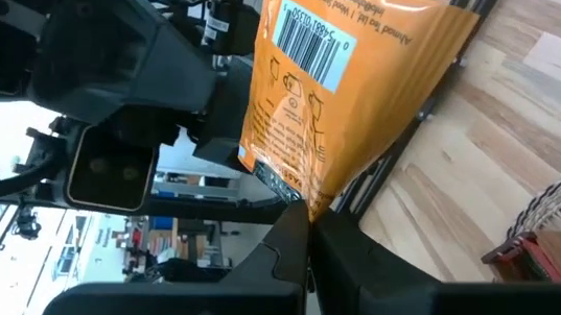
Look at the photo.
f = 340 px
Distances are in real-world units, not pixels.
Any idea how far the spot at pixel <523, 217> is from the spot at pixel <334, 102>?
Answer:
Around 48.2 cm
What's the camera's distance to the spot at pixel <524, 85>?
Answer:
Around 47.1 cm
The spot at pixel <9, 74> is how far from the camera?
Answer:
Around 13.2 cm
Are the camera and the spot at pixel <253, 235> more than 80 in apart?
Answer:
Yes
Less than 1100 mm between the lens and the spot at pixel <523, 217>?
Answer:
Yes
